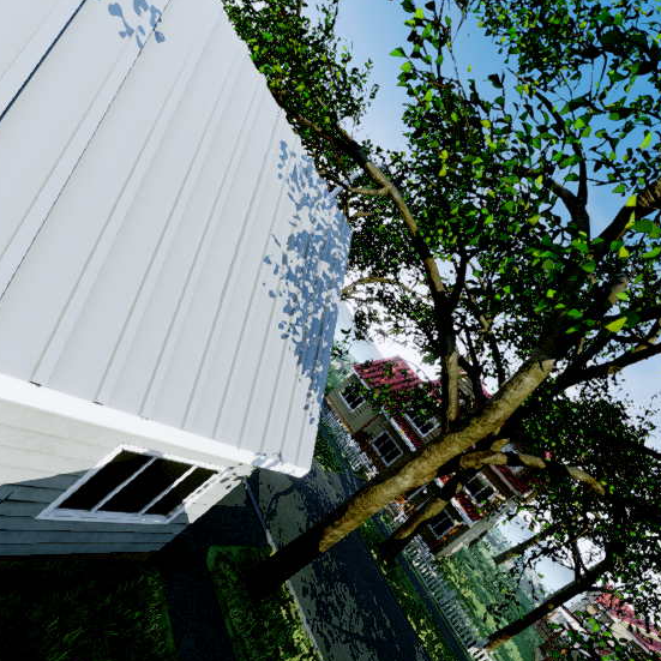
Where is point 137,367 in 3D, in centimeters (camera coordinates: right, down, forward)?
(-177, 34, 350)

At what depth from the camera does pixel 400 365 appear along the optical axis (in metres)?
31.3

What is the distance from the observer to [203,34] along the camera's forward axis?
4.40 meters

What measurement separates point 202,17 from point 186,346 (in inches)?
148

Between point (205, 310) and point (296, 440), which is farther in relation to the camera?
point (296, 440)

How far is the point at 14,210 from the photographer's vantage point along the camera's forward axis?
2.71m

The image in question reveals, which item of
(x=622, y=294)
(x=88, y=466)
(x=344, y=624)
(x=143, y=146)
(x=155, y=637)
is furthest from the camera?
(x=344, y=624)

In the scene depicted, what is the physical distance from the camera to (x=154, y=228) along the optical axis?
3738 mm

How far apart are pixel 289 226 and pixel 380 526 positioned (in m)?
17.5

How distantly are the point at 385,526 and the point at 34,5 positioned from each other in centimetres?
2150

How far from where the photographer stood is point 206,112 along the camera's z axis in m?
4.46

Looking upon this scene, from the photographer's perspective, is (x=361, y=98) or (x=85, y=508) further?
(x=361, y=98)

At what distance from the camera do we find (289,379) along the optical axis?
18.9ft

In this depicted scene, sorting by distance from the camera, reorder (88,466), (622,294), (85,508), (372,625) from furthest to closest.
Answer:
(372,625), (85,508), (88,466), (622,294)

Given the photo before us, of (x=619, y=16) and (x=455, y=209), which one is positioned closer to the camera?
(x=619, y=16)

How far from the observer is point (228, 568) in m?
7.93

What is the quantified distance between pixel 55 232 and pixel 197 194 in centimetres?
164

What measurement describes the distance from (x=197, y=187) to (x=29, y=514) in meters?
4.13

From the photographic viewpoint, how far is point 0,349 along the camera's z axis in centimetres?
259

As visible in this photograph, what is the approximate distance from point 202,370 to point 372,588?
13064 mm

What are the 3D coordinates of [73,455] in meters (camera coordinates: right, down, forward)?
(-2.74, 1.33, 4.03)

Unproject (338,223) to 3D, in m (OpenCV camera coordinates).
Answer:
(0.16, -2.08, 7.55)

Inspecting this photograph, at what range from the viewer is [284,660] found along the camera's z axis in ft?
24.6
